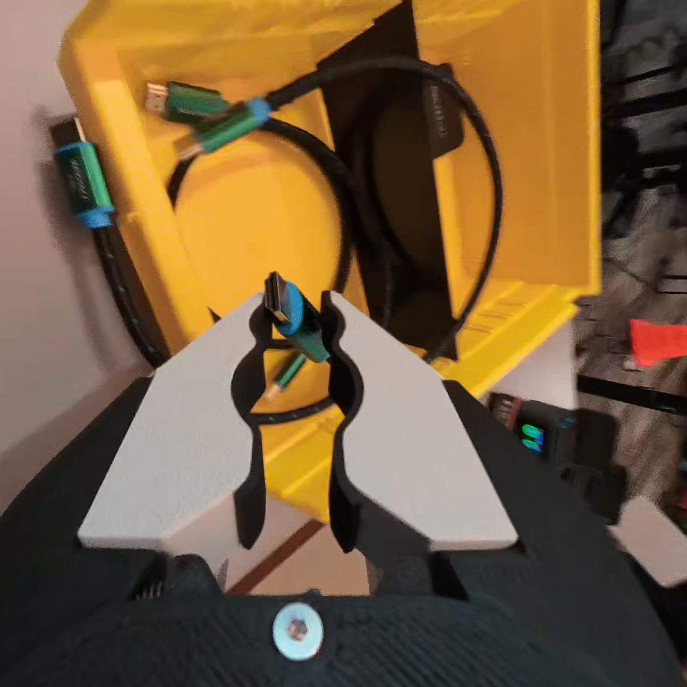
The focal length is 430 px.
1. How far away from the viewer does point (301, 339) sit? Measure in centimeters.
approximately 13.3 cm
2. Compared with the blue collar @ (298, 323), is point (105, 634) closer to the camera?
yes
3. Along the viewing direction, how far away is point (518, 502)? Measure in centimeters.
approximately 7.3 cm
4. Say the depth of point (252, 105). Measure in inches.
approximately 7.8 in
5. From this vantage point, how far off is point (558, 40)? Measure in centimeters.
approximately 28.8 cm
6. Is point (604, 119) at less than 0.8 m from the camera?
no
